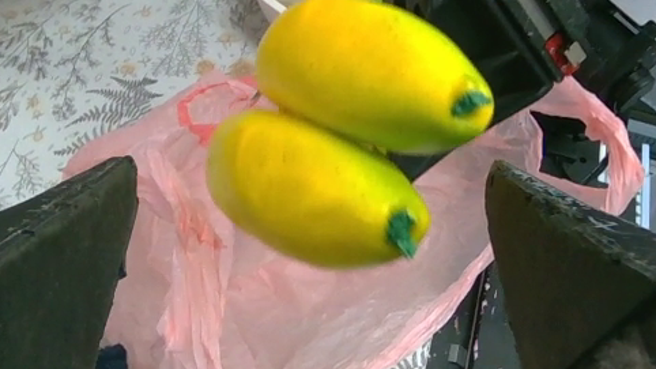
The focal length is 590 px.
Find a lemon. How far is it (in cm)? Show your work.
Pixel: (305, 188)
Edge pixels: (287, 255), (341, 137)
Size in pixels = √((341 − 287)² + (255 − 137)²) = 130 px
Real size ≈ 2.9 cm
Distance from the camera = focal length × real size ÷ size in pixels = 590 × 2.9 ÷ 130 = 13.2 cm
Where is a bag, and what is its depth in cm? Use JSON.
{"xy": [257, 334], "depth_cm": 39.8}
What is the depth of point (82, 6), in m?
0.655
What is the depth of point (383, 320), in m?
0.368
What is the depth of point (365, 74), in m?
0.121
